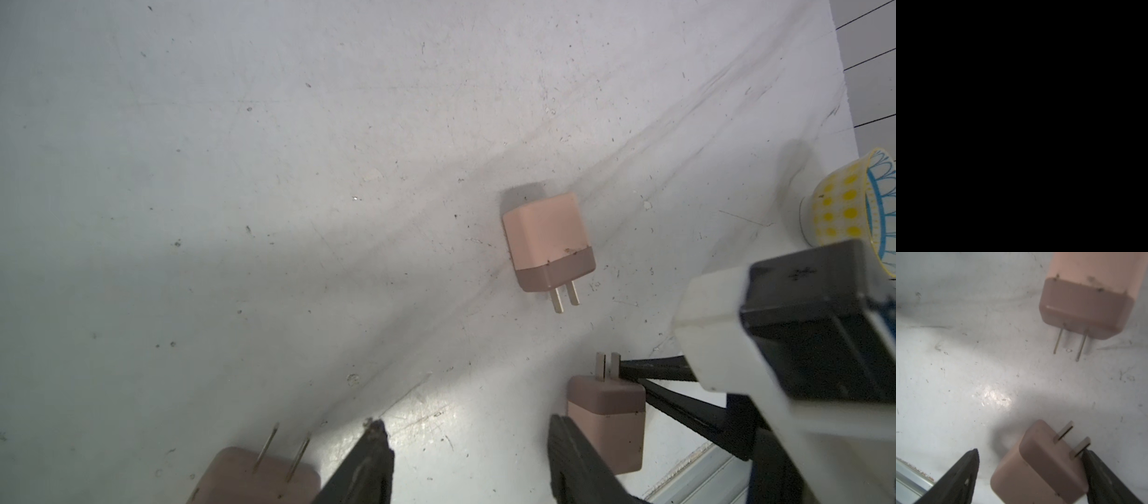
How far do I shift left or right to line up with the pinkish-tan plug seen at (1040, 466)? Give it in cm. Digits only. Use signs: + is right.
0.5

